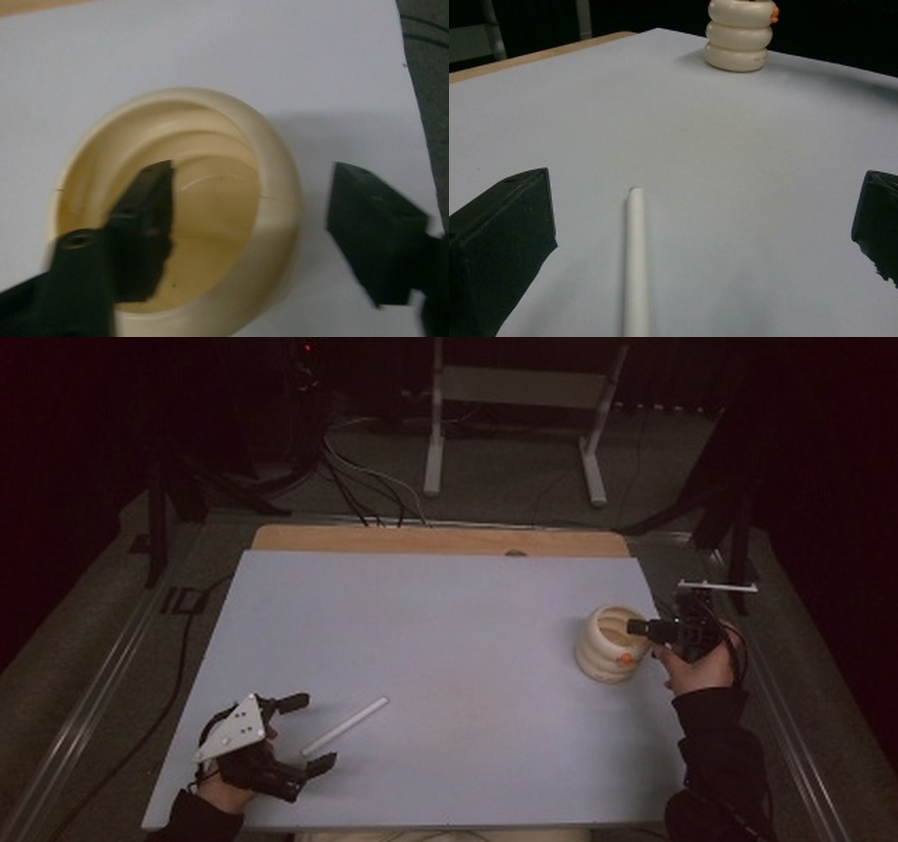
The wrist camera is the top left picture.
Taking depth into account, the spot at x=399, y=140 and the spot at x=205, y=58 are 16.0cm apart.
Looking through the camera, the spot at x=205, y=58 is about 25.6cm away.
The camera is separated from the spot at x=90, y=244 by 6.5cm.
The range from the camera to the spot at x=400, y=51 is 21.9cm.
